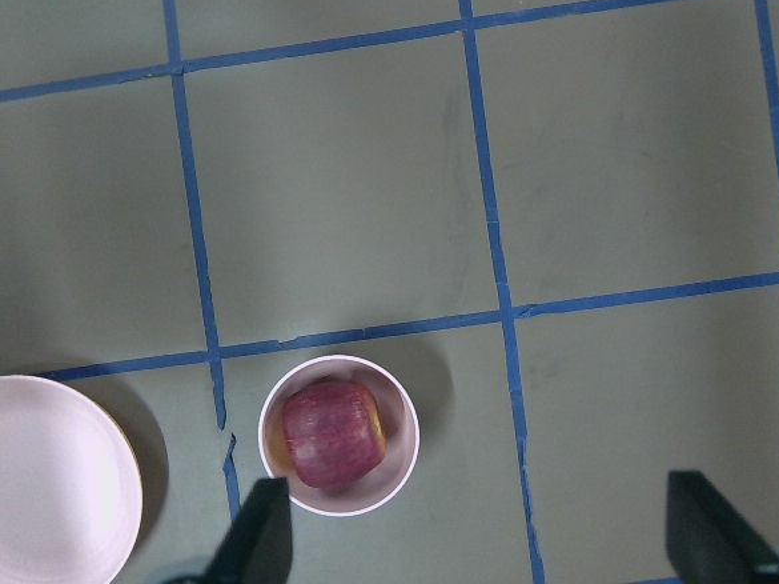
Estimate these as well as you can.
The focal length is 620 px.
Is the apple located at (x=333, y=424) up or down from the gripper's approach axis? down
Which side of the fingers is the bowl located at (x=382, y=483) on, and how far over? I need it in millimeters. 51 millimeters to the left
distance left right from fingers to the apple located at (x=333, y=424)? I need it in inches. 3.5 inches to the left
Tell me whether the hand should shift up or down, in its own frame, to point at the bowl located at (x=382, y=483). down
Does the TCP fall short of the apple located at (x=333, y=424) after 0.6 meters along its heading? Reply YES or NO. NO
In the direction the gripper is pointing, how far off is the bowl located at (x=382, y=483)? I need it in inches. 12.5 inches
